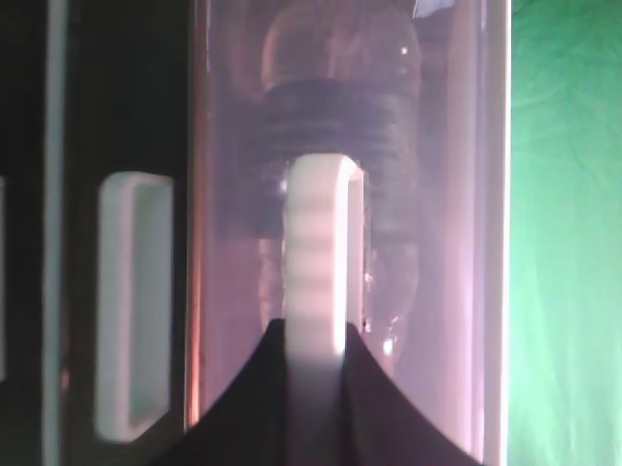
Query: Which of the spot at pixel (x=561, y=436) and the spot at pixel (x=12, y=307) is the camera farther from?
Result: the spot at pixel (x=561, y=436)
Query: More than 10 cm between the camera and the spot at pixel (x=17, y=132)? Answer yes or no.
Result: Yes
Query: Say the depth of the spot at pixel (x=330, y=251).
Result: Approximately 9.7 cm.
Query: What distance is the spot at pixel (x=0, y=242) from the camera at?
Result: The spot at pixel (x=0, y=242) sits about 23.3 cm away.
Query: What distance separates the spot at pixel (x=607, y=70) from the camera?
Result: 37.9 cm, roughly.
Query: Determine whether the spot at pixel (x=554, y=181) is positioned at a distance of less than 50 cm from the camera. Answer yes or no.
Result: Yes
Query: Calculate the distance from the spot at pixel (x=554, y=181) to the spot at pixel (x=607, y=70).
Result: Best guess: 9.5 cm.
